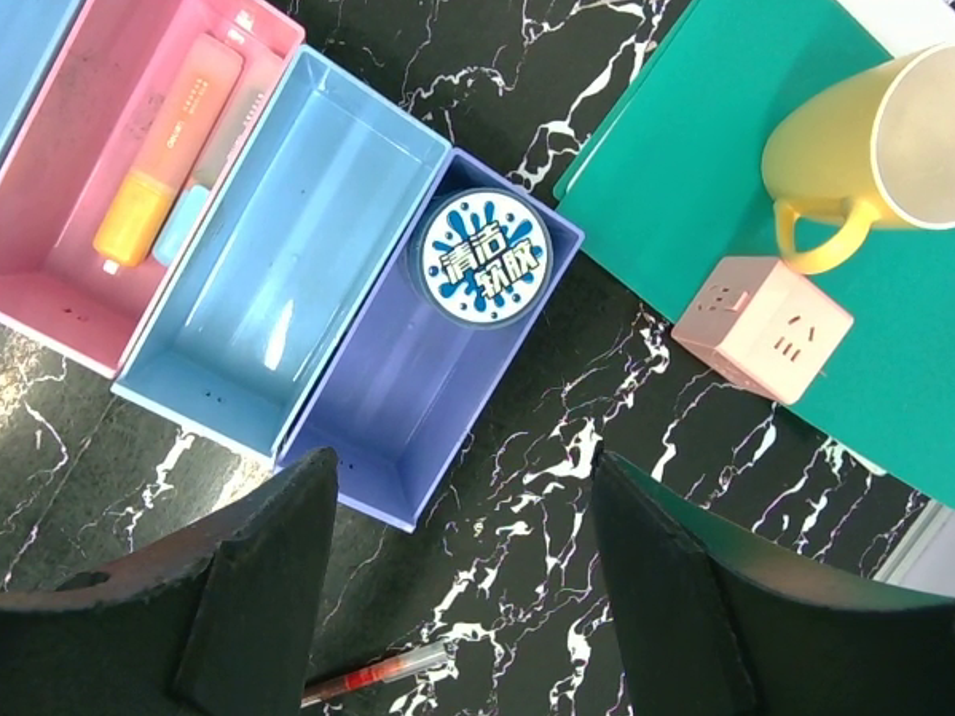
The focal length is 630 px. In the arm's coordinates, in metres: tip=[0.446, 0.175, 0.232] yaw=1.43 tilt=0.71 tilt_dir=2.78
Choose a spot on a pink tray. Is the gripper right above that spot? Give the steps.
Pink tray: at (26, 267)
Spot straight below the gripper: (394, 348)
Offset right in the image: about -0.178 m
Offset up in the image: about 0.049 m
Image right, in the arm's axes = (cos(yaw), sin(yaw)) = (cos(1.43), sin(1.43)) = (0.140, 0.990)
Image up, in the arm's axes = (-sin(yaw), cos(yaw)) = (-0.990, 0.140)
Move = offset right * image right + offset up * image up = -0.178 * (0.140, 0.990) + 0.049 * (-0.990, 0.140) = (-0.073, -0.169) m
Target = tip + move = (0.446, 0.175) + (-0.073, -0.169) = (0.373, 0.006) m
Length of the move = sqrt((-0.073)^2 + (-0.169)^2) = 0.184 m
Lined up (within 0.02 m)? 0.184 >= 0.02, so no
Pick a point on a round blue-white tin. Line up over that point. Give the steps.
Round blue-white tin: at (480, 262)
Spot straight below the gripper: (394, 348)
Offset right in the image: about 0.036 m
Offset up in the image: about 0.047 m
Image right, in the arm's axes = (cos(yaw), sin(yaw)) = (cos(1.43), sin(1.43)) = (0.140, 0.990)
Image up, in the arm's axes = (-sin(yaw), cos(yaw)) = (-0.990, 0.140)
Move = offset right * image right + offset up * image up = 0.036 * (0.140, 0.990) + 0.047 * (-0.990, 0.140) = (-0.041, 0.042) m
Target = tip + move = (0.446, 0.175) + (-0.041, 0.042) = (0.405, 0.217) m
Length of the move = sqrt((-0.041)^2 + 0.042^2) = 0.059 m
Lined up already (within 0.02 m)? 0.059 >= 0.02, so no
